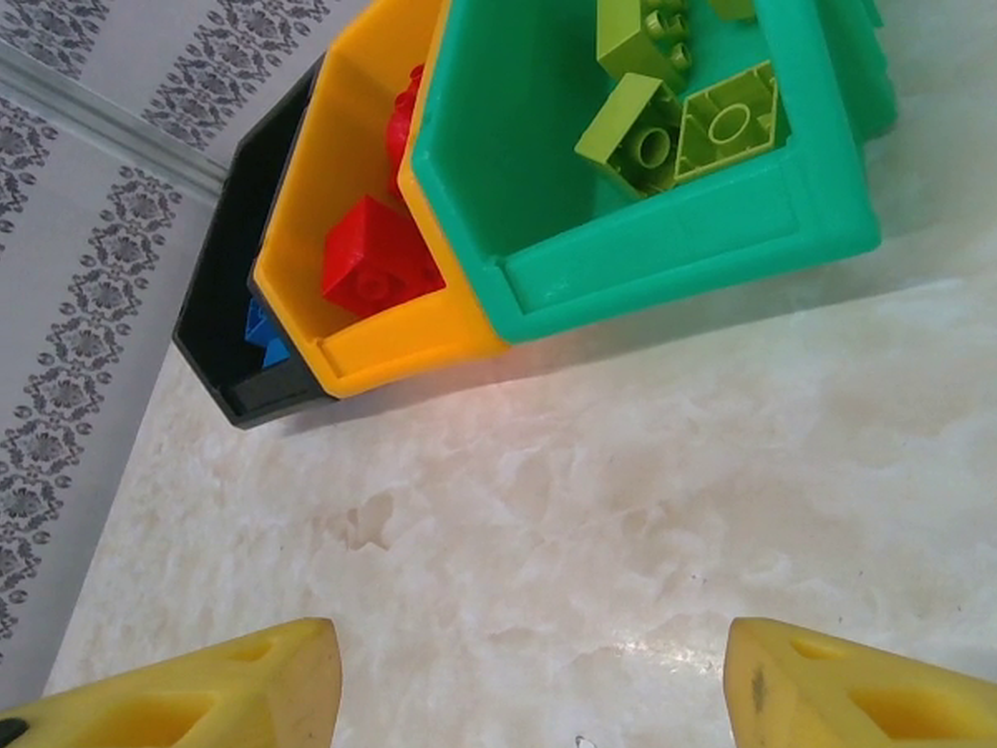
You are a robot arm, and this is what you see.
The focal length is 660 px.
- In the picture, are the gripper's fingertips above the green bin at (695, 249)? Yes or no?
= no
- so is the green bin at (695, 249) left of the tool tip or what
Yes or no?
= no
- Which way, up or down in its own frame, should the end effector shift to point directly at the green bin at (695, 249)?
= up
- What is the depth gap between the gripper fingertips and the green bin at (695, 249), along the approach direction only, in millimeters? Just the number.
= 102
